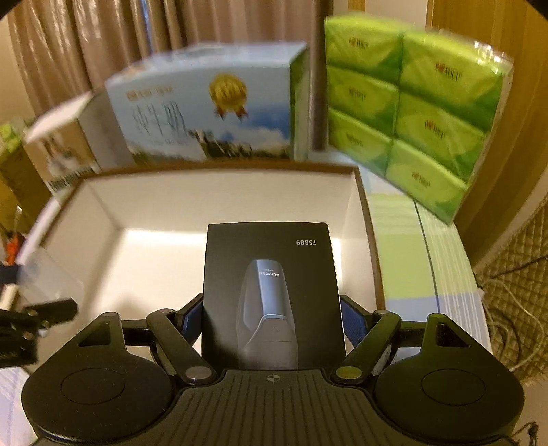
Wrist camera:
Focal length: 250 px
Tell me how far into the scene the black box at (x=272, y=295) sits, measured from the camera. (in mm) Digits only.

123

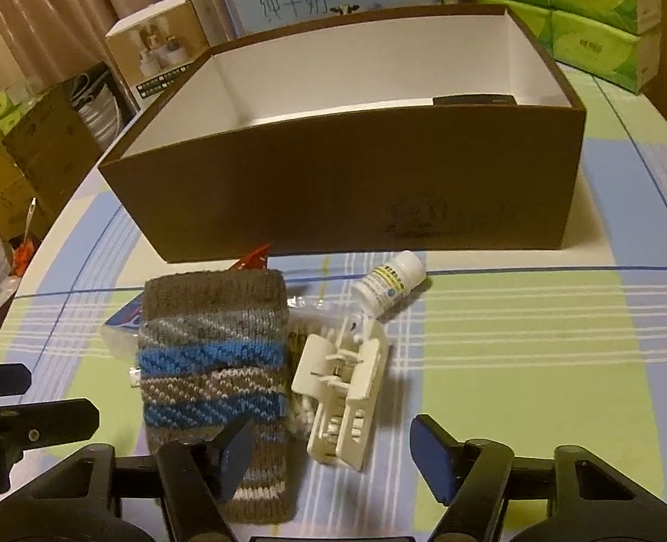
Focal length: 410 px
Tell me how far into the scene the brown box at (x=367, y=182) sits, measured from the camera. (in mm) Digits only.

268

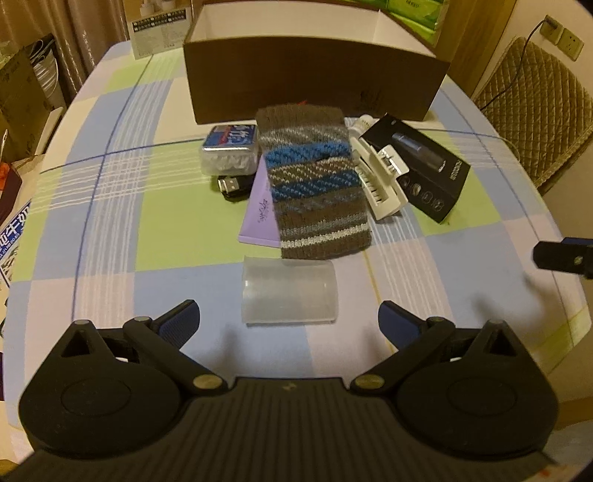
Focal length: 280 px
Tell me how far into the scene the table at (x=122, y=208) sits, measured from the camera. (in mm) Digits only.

265

